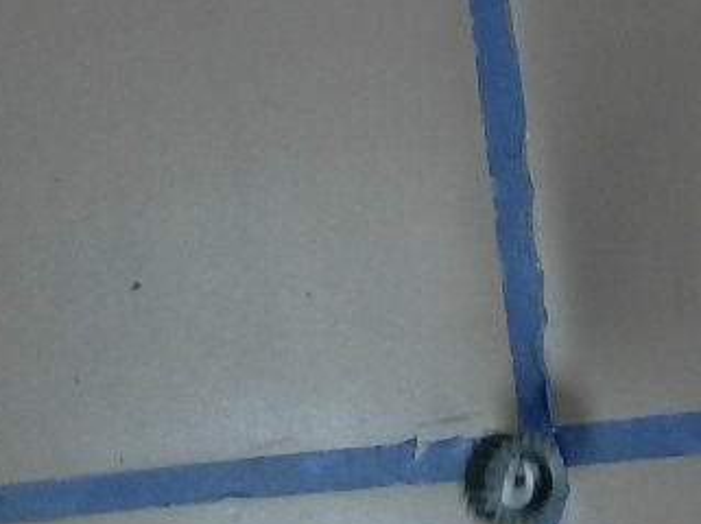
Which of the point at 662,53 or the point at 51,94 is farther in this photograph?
the point at 51,94

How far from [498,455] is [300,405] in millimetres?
49

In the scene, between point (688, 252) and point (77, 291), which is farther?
point (77, 291)

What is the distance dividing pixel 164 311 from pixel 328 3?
0.276 feet

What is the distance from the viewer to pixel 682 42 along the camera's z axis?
22.2 cm

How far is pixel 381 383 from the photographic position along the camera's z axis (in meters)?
0.244

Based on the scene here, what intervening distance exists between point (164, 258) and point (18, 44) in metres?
0.063

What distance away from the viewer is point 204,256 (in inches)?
9.83

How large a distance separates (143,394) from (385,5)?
0.111 m

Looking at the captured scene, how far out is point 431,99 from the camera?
234 mm

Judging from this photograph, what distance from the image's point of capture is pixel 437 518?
0.801 feet

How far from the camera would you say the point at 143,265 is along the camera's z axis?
0.830ft

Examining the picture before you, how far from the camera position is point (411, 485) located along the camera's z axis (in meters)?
0.245

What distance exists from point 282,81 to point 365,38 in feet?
0.073

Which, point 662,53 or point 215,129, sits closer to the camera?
point 662,53

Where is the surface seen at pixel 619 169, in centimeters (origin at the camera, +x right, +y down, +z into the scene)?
(6.1, -2.1, 22.7)

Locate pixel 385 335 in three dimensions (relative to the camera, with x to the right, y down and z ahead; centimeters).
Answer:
(0.8, 1.7, 24.2)

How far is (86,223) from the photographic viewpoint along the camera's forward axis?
0.255 metres

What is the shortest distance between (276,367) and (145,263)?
0.134 ft

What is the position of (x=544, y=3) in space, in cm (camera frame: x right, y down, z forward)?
(4.4, -5.9, 22.7)

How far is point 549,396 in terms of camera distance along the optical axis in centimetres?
23.5
